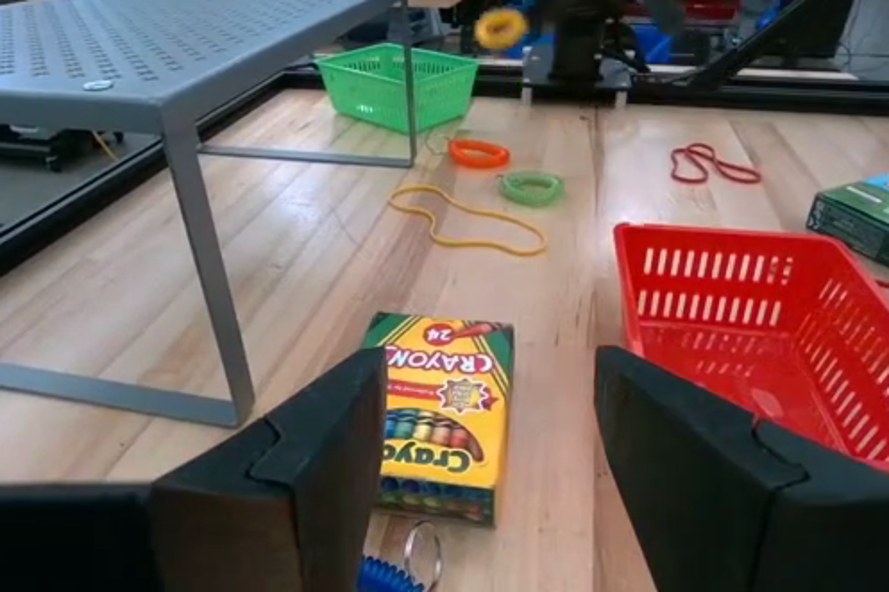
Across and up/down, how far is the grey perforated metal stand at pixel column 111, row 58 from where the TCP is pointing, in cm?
14.8 centimetres left, 5.9 centimetres up.
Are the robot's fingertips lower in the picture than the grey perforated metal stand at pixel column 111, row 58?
Yes.
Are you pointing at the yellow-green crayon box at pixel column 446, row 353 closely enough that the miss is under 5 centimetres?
No.
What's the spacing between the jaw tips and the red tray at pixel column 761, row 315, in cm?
26.4 centimetres.
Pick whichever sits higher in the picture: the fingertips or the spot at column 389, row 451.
The fingertips.
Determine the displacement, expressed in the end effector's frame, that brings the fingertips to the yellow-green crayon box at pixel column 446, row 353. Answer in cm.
0.8 centimetres left, 7.3 centimetres down, 14.9 centimetres forward.
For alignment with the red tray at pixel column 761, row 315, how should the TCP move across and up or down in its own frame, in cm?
16.4 centimetres right, 7.3 centimetres down.
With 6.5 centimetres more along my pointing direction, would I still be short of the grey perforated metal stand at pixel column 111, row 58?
Yes.
